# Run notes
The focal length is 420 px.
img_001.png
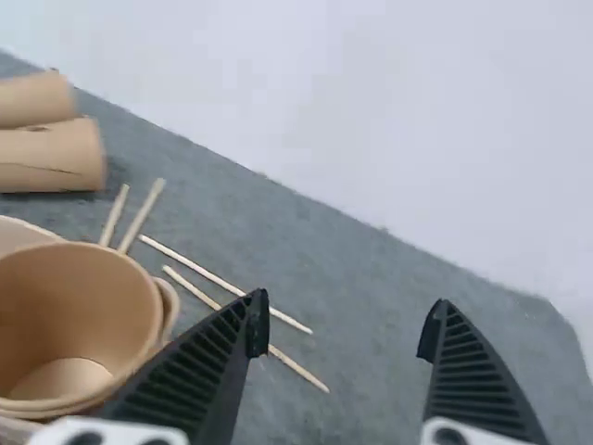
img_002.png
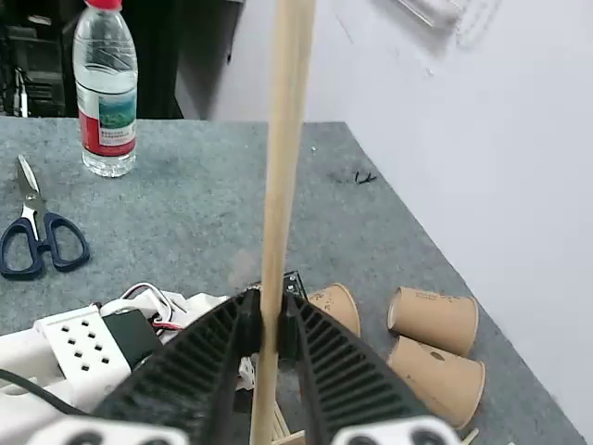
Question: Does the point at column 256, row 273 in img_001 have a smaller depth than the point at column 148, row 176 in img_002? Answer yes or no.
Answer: yes

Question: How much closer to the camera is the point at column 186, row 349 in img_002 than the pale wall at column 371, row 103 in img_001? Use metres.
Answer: 0.407 m

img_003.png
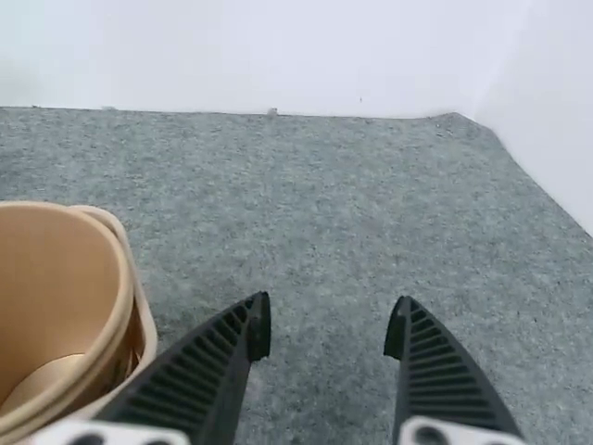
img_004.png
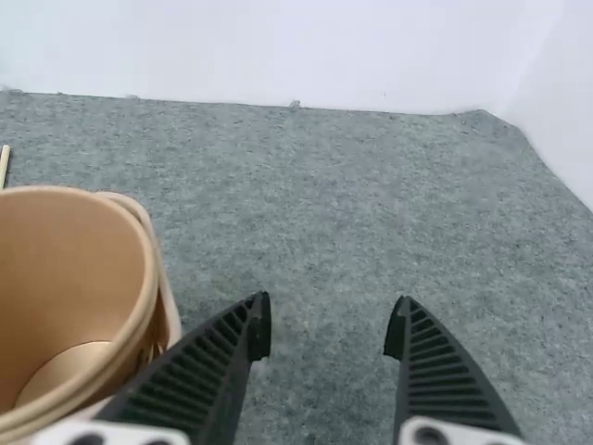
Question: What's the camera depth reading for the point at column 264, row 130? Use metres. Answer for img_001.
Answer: 0.553 m

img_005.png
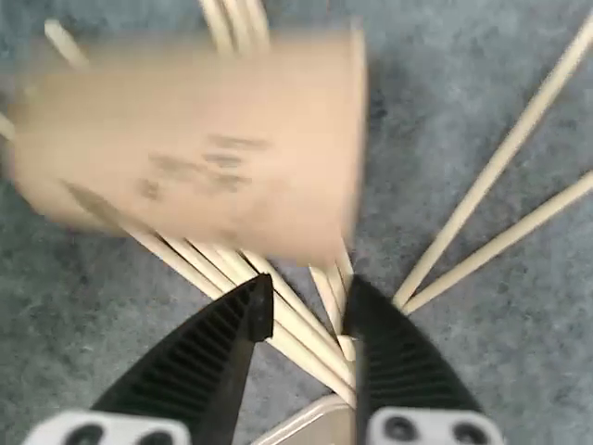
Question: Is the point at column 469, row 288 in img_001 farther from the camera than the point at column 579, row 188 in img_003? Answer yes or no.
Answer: yes

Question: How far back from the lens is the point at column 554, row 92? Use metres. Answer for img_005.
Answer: 0.185 m

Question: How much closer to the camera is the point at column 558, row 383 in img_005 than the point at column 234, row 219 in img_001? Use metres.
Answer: 0.257 m

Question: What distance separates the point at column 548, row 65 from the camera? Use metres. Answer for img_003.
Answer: 0.495 m

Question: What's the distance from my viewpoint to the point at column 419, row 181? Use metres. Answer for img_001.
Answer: 0.551 m

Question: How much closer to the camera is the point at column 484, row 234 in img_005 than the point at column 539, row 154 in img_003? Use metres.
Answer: 0.308 m

